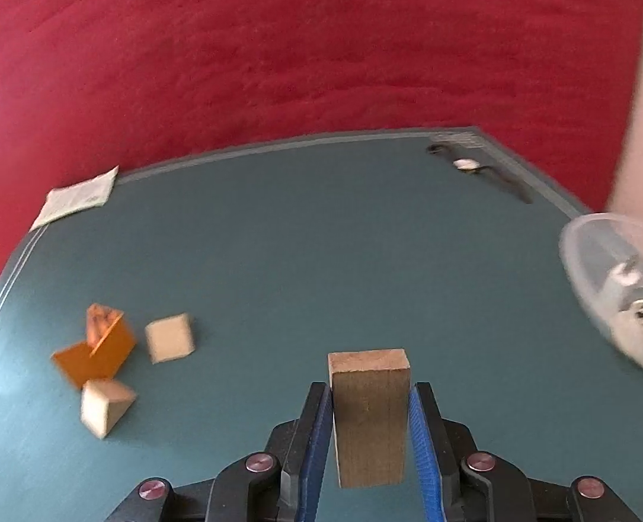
Estimate how far from the lens the pale wedge near 103,406 is. In millimeters, please. Answer: About 191 mm.
Depth-wise, which is further back, the paper slip near 76,196 or the teal table near 313,249? Answer: The paper slip.
What is the distance between the pale wedge near 103,406 and the pale cube near 169,338, measured point to point? In millimeters, please. Answer: About 70 mm.
how far is it the teal table near 313,249 to the paper slip near 76,196
In millimeters, please. Answer: About 418 mm.
i need the depth for the pale cube near 169,338
In millimeters, please. Answer: About 242 mm.
How far from the brown wooden block near 370,415 is the spot at 352,435? In millimeters, please. Answer: About 11 mm.
